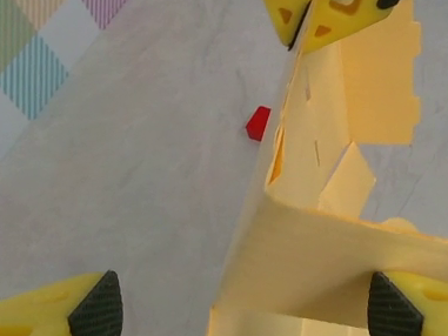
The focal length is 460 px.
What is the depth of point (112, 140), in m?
0.543
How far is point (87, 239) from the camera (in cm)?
46.4
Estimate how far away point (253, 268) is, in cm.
8.8
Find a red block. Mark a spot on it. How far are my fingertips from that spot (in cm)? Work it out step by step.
Where the fingertips would meet: at (244, 297), depth ~ 9.3 cm
Red block: at (251, 127), depth ~ 48.2 cm
Forward = object depth - fingertip depth = 48.2 - 9.3 = 38.9 cm
Right of the fingertips ~ 1.0 cm
Down from the fingertips ~ -3.0 cm
Distance = sqrt(forward**2 + right**2 + down**2) = sqrt(38.9**2 + 1.0**2 + (-3.0)**2) = 39.0 cm
